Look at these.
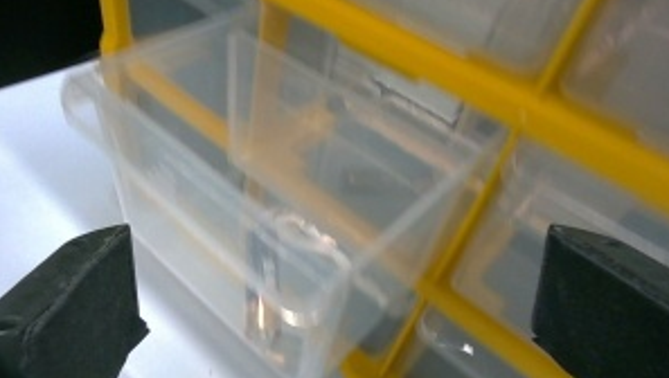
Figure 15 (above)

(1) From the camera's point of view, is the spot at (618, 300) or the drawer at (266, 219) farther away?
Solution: The drawer at (266, 219).
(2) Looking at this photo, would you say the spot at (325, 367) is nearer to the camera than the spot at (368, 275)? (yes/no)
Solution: No.
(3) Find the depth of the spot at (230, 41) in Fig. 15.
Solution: 207 mm.
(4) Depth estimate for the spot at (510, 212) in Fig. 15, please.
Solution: 187 mm.
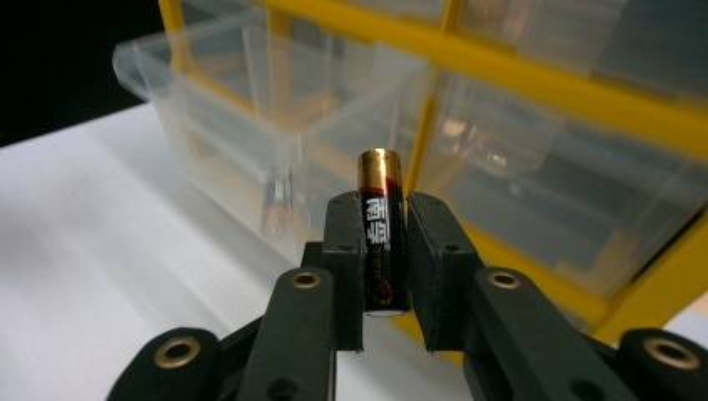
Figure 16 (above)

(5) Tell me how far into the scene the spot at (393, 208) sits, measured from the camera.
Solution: 101 mm.
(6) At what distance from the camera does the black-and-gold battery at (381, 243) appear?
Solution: 97 mm.
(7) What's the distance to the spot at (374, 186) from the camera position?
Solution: 105 mm.
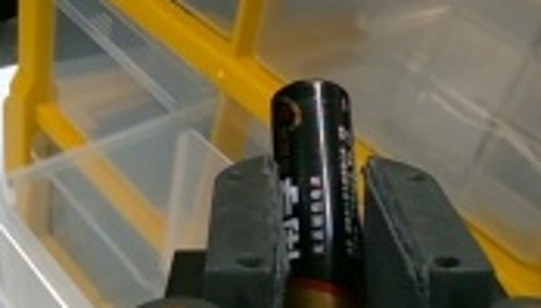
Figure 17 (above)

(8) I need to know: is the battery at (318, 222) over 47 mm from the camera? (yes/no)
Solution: Yes.
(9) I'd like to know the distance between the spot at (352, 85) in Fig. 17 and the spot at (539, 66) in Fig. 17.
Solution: 58 mm.
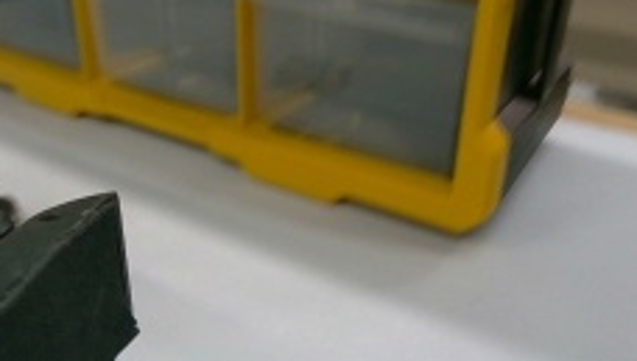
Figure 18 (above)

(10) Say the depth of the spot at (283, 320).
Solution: 223 mm.
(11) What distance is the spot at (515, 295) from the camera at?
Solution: 235 mm.
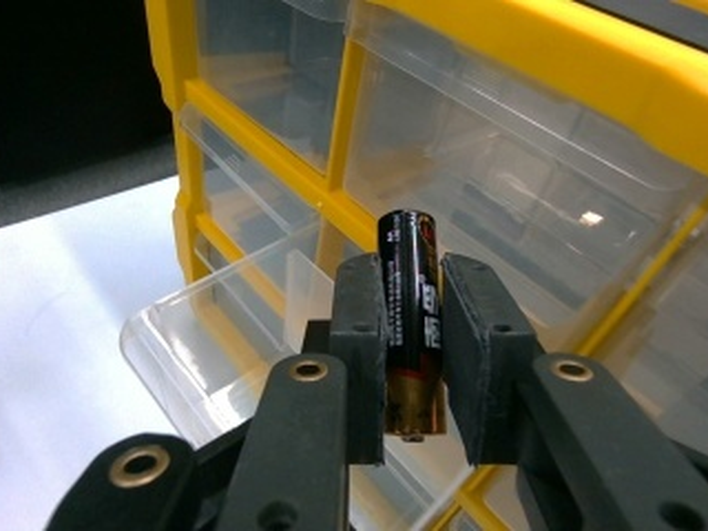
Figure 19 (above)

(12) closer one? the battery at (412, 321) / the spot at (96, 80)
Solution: The battery at (412, 321).
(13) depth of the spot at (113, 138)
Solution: 1354 mm.
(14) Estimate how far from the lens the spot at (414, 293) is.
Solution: 100 mm.
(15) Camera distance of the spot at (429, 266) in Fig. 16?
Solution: 78 mm.
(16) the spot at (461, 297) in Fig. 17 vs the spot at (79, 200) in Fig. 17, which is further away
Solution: The spot at (79, 200) in Fig. 17.
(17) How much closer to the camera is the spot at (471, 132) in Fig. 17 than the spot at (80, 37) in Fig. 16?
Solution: 881 mm.
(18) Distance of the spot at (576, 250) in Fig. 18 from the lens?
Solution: 262 mm.
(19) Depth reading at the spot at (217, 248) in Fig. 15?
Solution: 132 mm.
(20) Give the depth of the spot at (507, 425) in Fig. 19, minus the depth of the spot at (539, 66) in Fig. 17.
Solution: -83 mm.
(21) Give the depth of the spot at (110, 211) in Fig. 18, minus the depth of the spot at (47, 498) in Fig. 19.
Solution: -215 mm.
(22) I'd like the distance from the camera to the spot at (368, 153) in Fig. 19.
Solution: 192 mm.
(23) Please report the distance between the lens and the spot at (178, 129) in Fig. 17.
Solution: 223 mm.
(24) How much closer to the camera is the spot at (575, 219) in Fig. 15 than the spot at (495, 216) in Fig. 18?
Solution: 117 mm.
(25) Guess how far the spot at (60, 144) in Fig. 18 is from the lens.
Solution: 355 mm.
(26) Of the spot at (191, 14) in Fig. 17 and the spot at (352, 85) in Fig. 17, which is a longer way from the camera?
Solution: The spot at (191, 14) in Fig. 17.
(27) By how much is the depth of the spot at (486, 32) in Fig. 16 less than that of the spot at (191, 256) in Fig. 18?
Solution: 104 mm.
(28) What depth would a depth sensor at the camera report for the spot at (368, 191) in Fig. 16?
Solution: 105 mm.
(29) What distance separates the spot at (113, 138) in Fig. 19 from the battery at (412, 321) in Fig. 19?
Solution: 1476 mm.
